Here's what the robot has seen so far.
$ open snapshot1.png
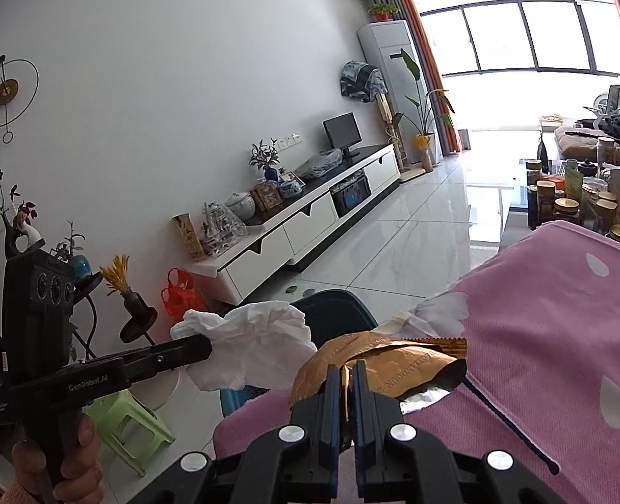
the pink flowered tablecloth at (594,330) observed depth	155 mm
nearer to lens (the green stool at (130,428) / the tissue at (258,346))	the tissue
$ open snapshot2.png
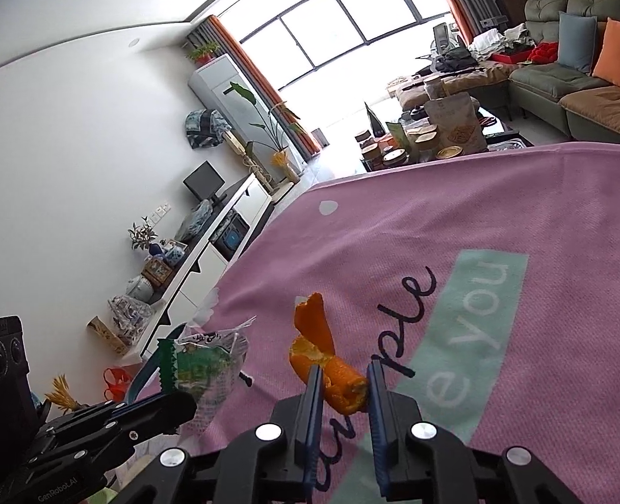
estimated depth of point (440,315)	154 mm
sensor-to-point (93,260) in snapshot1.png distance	1347 mm
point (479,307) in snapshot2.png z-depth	143 mm
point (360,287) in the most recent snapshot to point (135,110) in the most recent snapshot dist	2919 mm
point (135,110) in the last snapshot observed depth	2267 mm
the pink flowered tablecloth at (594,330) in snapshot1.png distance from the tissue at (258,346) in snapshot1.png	261 mm
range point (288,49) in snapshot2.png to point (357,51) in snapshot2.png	1024 mm
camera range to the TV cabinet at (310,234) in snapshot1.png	1961 mm
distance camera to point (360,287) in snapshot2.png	206 mm
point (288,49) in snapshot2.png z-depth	4053 mm
